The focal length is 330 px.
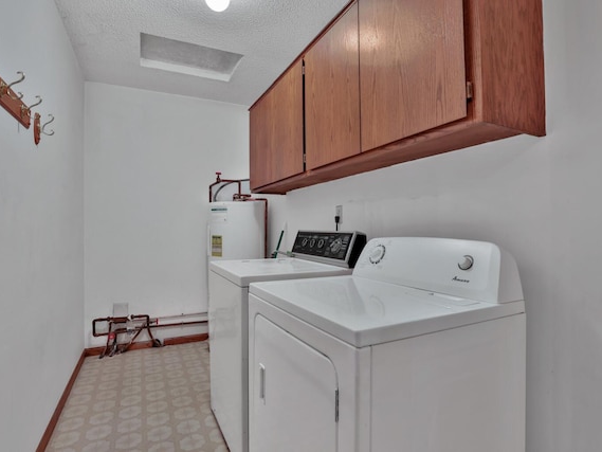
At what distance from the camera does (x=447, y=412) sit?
82 cm

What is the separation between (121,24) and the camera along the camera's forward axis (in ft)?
7.58

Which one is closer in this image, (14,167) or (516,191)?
(516,191)

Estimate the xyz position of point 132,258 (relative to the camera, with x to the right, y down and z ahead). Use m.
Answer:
(-1.71, 0.33, 3.34)

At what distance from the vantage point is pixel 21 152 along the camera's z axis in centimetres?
151

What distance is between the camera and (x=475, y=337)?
89 cm

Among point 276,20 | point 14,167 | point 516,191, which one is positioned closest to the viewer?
point 516,191

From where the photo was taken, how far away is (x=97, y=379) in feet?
8.61

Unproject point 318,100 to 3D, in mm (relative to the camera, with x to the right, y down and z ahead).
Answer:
(94, -656, 1711)

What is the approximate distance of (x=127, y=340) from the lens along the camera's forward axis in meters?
3.28

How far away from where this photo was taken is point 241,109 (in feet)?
12.6

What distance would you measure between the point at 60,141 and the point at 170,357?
2.05 metres

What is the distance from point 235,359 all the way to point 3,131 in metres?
1.35

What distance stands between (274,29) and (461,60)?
73.2 inches

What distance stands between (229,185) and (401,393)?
330 centimetres

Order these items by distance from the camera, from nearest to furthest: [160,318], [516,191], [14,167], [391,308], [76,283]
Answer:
[391,308], [516,191], [14,167], [76,283], [160,318]

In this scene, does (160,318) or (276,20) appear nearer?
(276,20)

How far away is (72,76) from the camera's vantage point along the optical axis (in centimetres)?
263

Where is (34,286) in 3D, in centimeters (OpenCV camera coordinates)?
(-136, 31, 167)

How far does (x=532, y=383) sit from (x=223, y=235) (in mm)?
2598

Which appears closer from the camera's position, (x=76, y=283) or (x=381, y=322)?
(x=381, y=322)

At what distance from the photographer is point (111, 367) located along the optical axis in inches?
112

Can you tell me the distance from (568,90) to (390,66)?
55 centimetres
